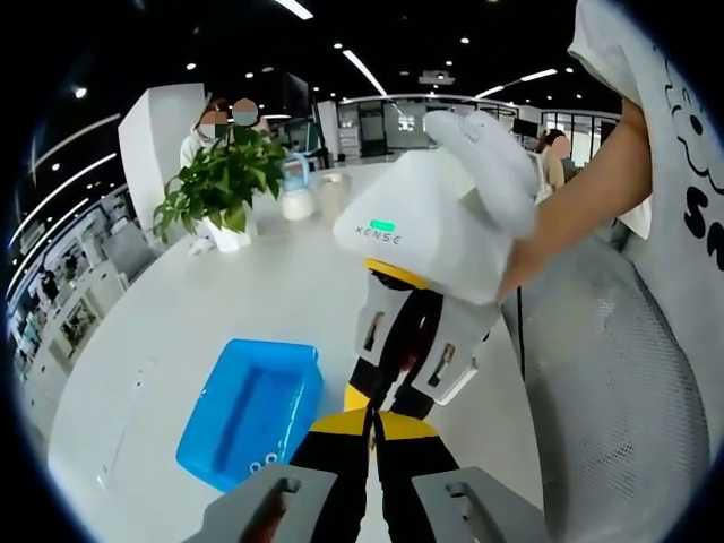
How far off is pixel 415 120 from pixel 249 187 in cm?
548.2

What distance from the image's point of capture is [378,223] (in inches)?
3.11

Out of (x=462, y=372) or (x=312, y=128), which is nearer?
(x=462, y=372)

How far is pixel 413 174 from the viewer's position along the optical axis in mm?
77

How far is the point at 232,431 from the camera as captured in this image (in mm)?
204

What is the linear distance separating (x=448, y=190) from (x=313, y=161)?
1941 millimetres

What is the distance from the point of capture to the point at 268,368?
0.272m

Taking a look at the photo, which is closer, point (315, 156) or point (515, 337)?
point (515, 337)

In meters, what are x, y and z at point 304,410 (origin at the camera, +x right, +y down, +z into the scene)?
(-0.069, 0.117, 0.208)

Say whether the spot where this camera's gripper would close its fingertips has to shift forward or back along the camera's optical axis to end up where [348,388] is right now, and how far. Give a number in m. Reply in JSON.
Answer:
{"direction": "forward", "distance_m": 0.045}

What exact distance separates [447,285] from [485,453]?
0.200 m

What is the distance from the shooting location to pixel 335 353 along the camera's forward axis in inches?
11.58

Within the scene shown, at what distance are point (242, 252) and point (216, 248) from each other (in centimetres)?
16.5

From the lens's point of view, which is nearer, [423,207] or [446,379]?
[423,207]

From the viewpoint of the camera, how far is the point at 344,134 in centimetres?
455.3

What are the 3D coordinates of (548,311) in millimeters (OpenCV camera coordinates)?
(216, 25, 239)

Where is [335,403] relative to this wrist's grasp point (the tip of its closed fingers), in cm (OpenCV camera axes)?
(-4.7, 6.5, 12.4)

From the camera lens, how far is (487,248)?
8.0 cm

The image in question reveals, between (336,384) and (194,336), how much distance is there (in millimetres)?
294

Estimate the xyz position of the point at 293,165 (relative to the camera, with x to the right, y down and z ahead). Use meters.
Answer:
(-0.236, -0.367, 0.594)

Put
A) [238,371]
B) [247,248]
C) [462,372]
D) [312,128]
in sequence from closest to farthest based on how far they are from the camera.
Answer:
[462,372], [238,371], [247,248], [312,128]

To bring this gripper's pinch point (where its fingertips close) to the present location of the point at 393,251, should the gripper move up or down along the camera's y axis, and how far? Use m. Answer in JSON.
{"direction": "up", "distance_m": 0.072}

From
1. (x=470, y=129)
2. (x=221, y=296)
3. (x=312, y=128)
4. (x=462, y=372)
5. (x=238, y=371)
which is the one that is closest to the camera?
(x=470, y=129)

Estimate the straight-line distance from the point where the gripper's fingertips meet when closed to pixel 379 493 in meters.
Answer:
0.131

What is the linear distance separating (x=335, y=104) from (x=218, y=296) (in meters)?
5.723

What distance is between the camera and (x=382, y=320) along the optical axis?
0.152 metres

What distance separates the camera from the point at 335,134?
14.899 feet
